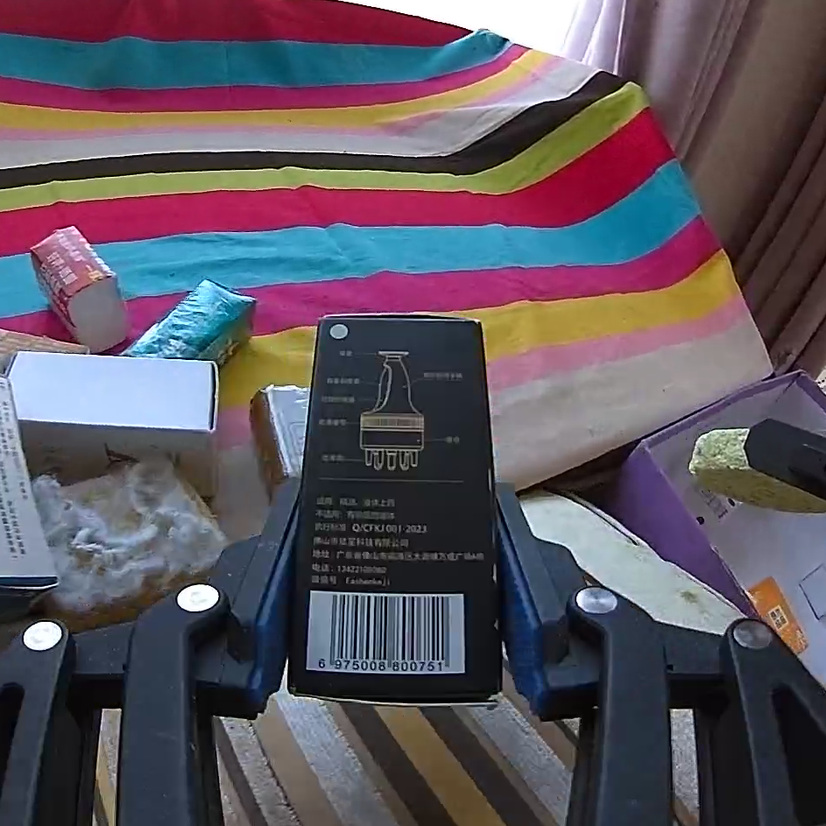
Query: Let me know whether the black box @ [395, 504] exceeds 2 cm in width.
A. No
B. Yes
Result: B. Yes
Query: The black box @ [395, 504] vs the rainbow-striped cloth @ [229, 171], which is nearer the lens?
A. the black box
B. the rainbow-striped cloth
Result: A. the black box
